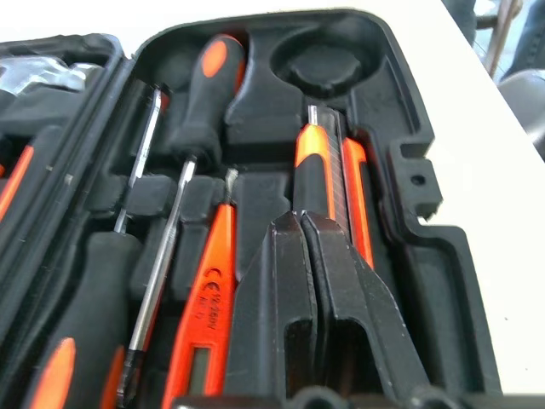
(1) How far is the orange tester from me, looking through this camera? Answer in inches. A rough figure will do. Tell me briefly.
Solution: It's about 4 inches away.
